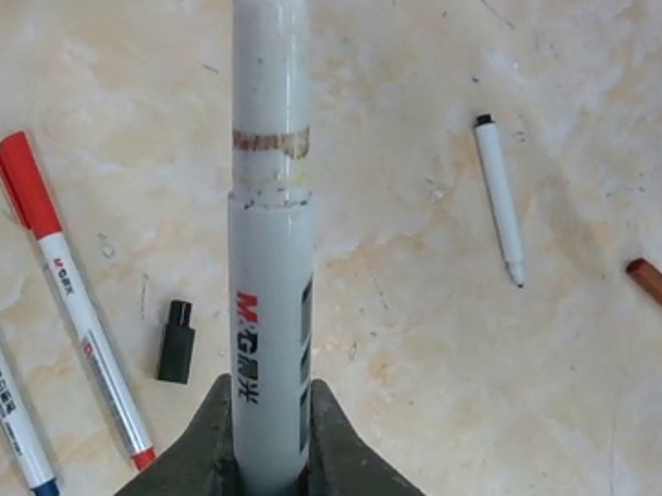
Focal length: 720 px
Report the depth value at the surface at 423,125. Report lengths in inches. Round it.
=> 14
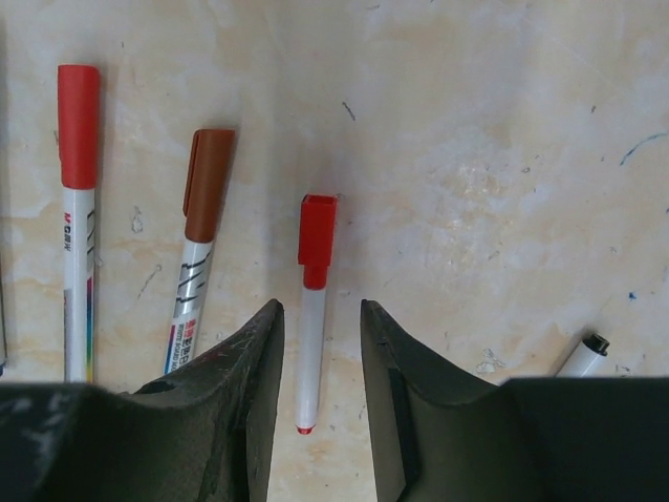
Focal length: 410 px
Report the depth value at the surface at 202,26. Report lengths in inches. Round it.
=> 5
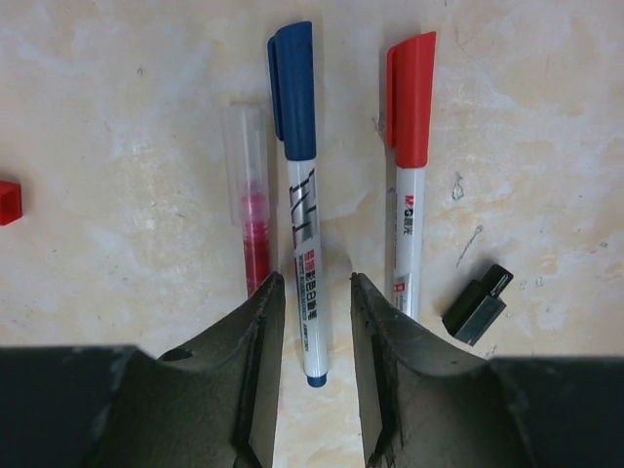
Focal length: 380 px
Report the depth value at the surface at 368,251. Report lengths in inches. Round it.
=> 6
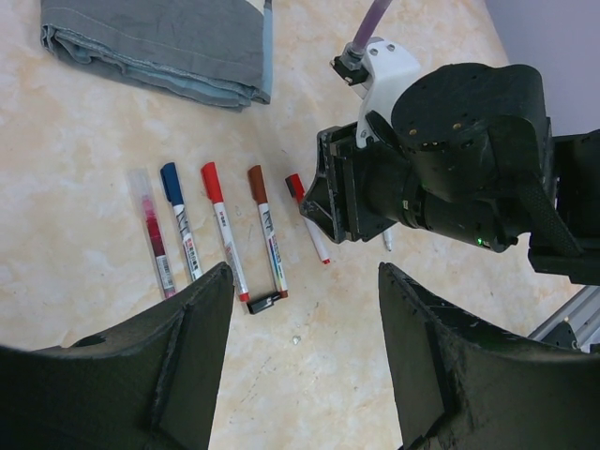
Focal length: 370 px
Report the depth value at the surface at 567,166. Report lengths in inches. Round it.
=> 8
